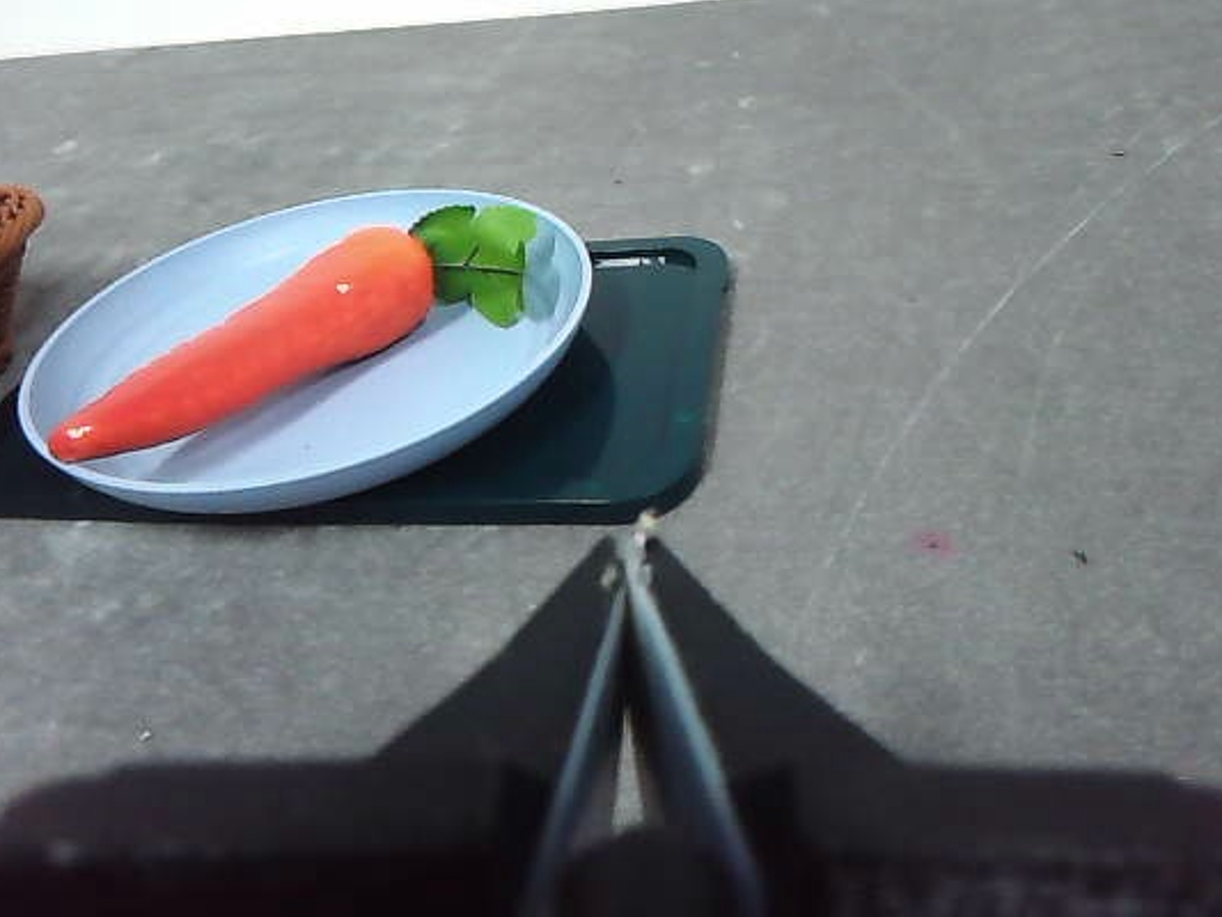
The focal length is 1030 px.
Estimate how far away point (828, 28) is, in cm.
65.1
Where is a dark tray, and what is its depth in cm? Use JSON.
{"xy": [606, 445], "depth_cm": 33.0}
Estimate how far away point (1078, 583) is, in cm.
26.7
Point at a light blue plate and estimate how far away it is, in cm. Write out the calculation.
Position in the image: (377, 418)
Edges: (26, 434), (590, 273)
Size in the image = √((590 - 26)² + (434 - 273)²) = 587 px
Real size ≈ 18.6 cm
Depth = focal length · real size / size in the image = 1030 · 18.6 / 587 = 32.6 cm
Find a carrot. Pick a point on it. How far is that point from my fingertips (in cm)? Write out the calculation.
Where the fingertips would meet: pixel (636, 611), depth ≈ 12.3 cm
Carrot: pixel (363, 292), depth ≈ 35.9 cm
Forward = object depth - fingertip depth = 35.9 - 12.3 = 23.6 cm
Right of the fingertips ≈ -9.3 cm
Down from the fingertips ≈ -5.4 cm
Total distance = √(forward² + right² + down²) = √(23.6² + (-9.3)² + (-5.4)²) = 25.9 cm
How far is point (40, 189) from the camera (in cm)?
59.7
